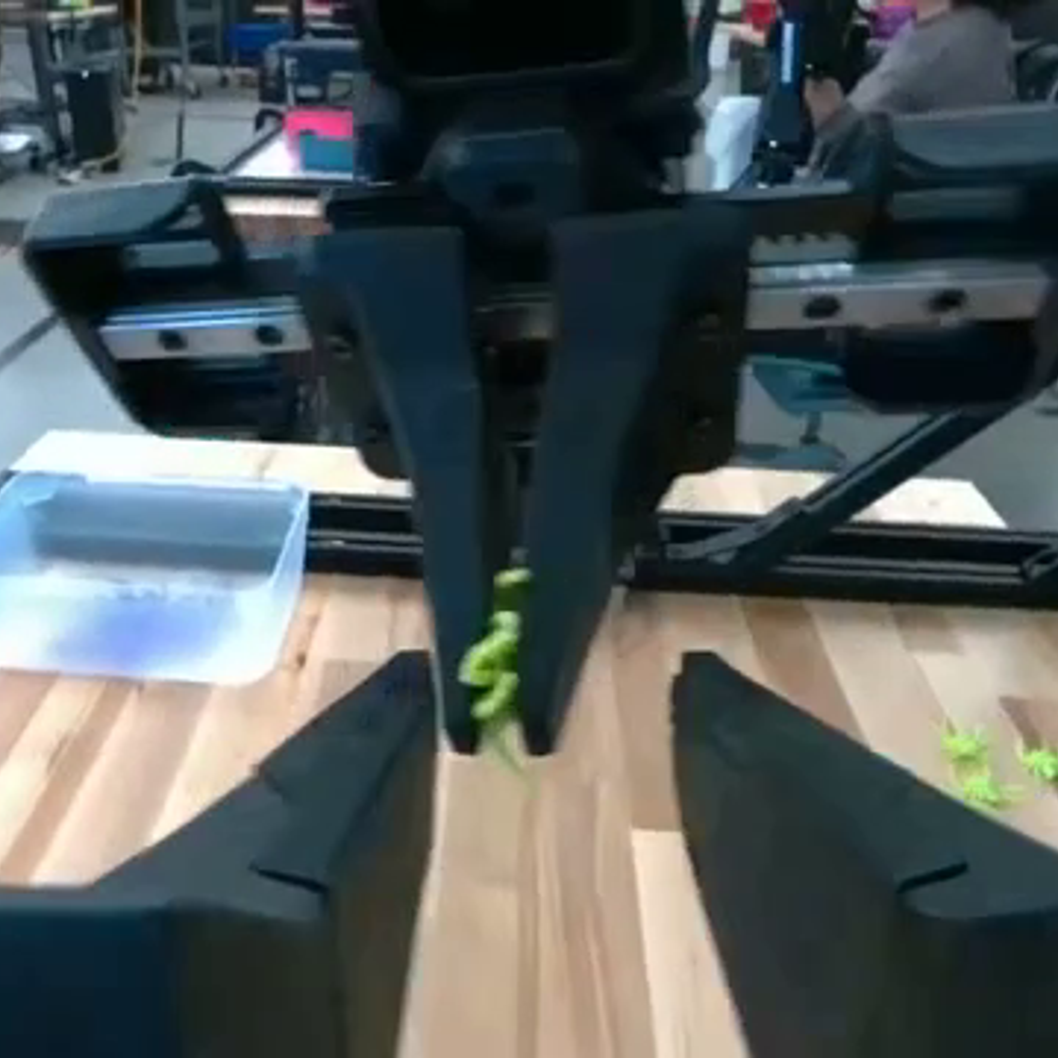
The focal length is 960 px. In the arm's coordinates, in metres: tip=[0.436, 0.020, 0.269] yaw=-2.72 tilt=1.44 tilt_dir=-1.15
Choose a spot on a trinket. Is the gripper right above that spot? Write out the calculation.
Trinket: pixel (501, 624)
Where the gripper would land: below the picture
Gap right in the picture ≈ -0.006 m
Gap up in the picture ≈ 0.026 m
Picture right, in the arm's axes = (cos(yaw), sin(yaw)) = (cos(-2.72), sin(-2.72)) = (-0.912, -0.409)
Picture up, in the arm's axes = (-sin(yaw), cos(yaw)) = (0.409, -0.912)
Move = gap right * picture right + gap up * picture up = -0.006 * (-0.912, -0.409) + 0.026 * (0.409, -0.912) = (0.016, -0.021) m
Goal = tip + move = (0.436, 0.020) + (0.016, -0.021) = (0.452, -0.001) m
Distance to move = sqrt(0.016^2 + (-0.021)^2) = 0.026 m
Lined up (within 0.02 m)? 0.026 >= 0.02, so no
